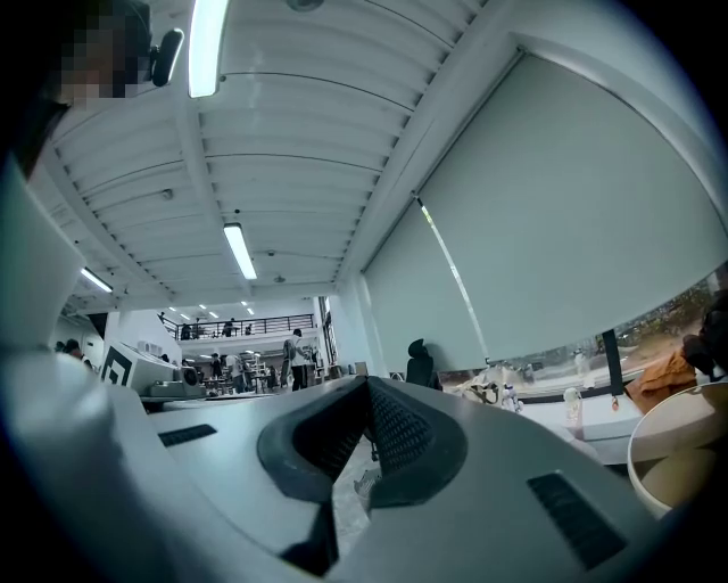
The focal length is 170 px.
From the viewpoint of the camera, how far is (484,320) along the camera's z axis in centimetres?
116.2

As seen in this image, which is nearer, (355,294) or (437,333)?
(437,333)

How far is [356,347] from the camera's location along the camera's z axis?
127.95 inches

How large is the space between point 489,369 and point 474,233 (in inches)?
51.38

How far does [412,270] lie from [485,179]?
116.5 cm

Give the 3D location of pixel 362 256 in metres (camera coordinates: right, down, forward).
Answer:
(-0.080, -0.644, 2.865)

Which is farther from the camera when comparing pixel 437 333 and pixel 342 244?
pixel 342 244

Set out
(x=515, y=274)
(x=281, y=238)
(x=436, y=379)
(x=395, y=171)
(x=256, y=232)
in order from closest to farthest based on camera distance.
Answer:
1. (x=515, y=274)
2. (x=395, y=171)
3. (x=436, y=379)
4. (x=256, y=232)
5. (x=281, y=238)

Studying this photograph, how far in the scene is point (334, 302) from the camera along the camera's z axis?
4.221 m

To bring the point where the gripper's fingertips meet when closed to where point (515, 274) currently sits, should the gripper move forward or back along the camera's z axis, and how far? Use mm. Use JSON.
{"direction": "forward", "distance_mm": 813}

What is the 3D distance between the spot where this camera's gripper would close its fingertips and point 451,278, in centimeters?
154.6

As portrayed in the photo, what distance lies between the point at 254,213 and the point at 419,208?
1975 millimetres

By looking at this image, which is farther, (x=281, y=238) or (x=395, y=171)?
(x=281, y=238)

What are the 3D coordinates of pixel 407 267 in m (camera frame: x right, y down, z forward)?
(0.487, -0.331, 2.001)

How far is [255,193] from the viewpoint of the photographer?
156.0 centimetres

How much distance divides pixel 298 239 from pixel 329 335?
8.666 feet

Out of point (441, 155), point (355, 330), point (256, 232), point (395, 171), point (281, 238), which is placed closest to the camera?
point (441, 155)

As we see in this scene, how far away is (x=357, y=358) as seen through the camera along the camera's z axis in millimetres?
3260

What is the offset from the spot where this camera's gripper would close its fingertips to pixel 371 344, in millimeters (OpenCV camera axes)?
(79, 765, 2648)

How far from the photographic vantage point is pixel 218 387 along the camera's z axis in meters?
3.141

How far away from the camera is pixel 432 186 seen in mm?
1493

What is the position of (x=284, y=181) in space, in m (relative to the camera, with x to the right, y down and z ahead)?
(-0.894, -1.233, 1.568)

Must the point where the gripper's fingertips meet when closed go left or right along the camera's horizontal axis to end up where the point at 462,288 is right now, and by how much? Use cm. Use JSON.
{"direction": "right", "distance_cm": 80.9}

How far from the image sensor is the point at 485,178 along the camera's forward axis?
0.994 meters

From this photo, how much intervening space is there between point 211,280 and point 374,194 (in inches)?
132.10

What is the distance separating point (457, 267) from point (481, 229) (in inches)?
14.50

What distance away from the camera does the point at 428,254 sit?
1.679 meters
